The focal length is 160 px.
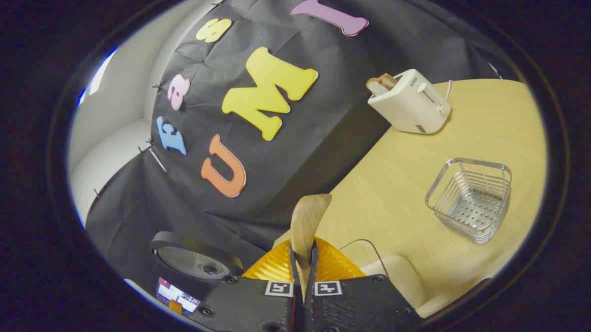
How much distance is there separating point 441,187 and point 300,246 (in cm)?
31.1

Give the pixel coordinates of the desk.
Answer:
[409,183]

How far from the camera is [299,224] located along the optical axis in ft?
0.37

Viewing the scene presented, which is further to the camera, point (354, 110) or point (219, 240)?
point (219, 240)

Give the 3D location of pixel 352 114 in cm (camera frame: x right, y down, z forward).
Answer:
(20.4, -21.7, 55.6)

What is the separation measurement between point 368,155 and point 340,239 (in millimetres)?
393

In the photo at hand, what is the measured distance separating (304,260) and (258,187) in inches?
28.99

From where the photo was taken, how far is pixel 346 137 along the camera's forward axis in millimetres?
604

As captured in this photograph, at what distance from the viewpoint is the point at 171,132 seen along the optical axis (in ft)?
2.78

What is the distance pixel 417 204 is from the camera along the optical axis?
26.8 cm

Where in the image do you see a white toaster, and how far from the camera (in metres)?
(409, 100), 0.297 metres

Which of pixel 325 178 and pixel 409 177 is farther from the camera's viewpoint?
pixel 325 178

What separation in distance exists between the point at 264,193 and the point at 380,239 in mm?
632

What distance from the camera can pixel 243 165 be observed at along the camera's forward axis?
2.578 feet

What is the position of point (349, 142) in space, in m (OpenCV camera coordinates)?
(0.208, -0.108, 0.611)

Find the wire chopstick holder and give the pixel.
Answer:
(470, 198)

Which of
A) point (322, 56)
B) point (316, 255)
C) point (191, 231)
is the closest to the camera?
point (316, 255)

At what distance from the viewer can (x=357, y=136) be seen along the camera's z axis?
1.957 ft

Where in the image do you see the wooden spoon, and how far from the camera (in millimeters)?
(306,224), 113 millimeters

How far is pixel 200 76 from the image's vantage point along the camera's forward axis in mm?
620

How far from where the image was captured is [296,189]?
30.22 inches
